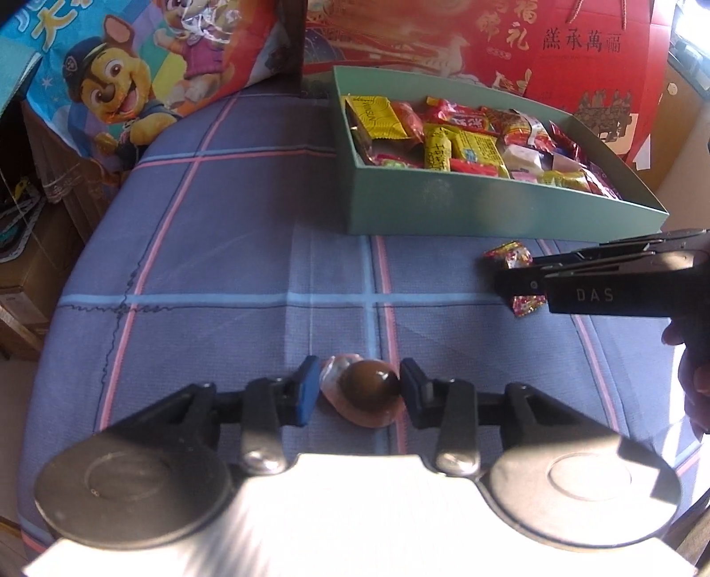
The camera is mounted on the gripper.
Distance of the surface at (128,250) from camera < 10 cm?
no
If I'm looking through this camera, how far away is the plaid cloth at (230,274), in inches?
7.9 in
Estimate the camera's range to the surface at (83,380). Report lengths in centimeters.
14.0 cm
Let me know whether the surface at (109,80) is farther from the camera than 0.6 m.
no
